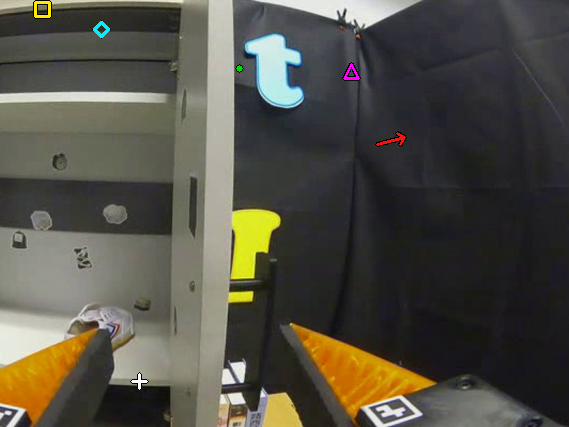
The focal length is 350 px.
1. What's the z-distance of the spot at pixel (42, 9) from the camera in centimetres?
From where the picture was taken, the spot at pixel (42, 9) is about 31.2 cm away.
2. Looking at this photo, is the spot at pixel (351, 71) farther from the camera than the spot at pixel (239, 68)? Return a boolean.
True
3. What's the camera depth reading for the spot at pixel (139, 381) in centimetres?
The camera sees the spot at pixel (139, 381) at a depth of 41.3 cm.
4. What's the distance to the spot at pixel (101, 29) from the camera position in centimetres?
The spot at pixel (101, 29) is at a depth of 42.1 cm.
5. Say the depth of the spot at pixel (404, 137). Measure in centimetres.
The spot at pixel (404, 137) appears at a camera distance of 101.2 cm.
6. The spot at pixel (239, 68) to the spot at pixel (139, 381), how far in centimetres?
The spot at pixel (139, 381) lies at a distance from the spot at pixel (239, 68) of about 97.5 cm.
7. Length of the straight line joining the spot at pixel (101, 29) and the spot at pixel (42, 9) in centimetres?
As the crow flies, the spot at pixel (101, 29) to the spot at pixel (42, 9) is 11.7 cm.
